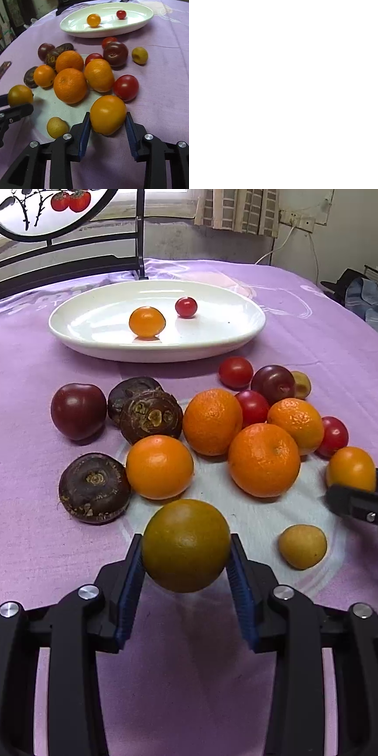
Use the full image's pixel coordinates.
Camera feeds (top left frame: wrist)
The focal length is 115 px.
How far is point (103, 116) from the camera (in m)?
0.101
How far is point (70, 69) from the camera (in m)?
0.137
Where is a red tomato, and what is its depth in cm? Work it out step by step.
Location: (126, 87)
Edges: (116, 79), (137, 95)
Size in the image = √((137 - 116)² + (95 - 79)²) = 26 px
Real size ≈ 3.0 cm
Distance from the camera = focal length × real size / size in the image = 115 × 3.0 / 26 = 13.3 cm
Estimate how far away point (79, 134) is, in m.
0.083
